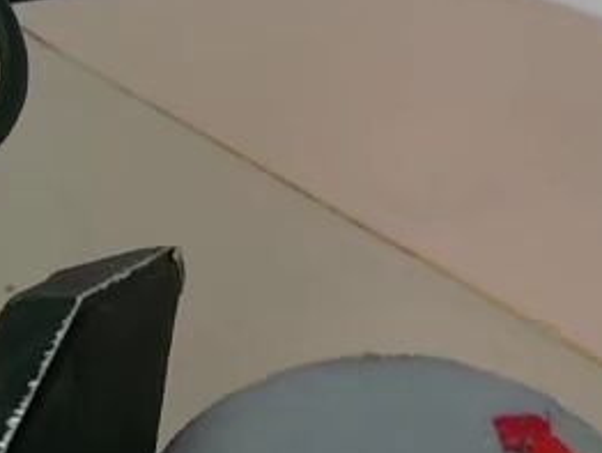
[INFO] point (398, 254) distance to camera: 43.9 cm
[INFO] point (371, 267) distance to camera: 43.0 cm
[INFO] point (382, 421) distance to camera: 7.5 cm
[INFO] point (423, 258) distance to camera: 43.5 cm
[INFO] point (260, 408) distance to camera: 7.8 cm
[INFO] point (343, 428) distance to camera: 7.4 cm
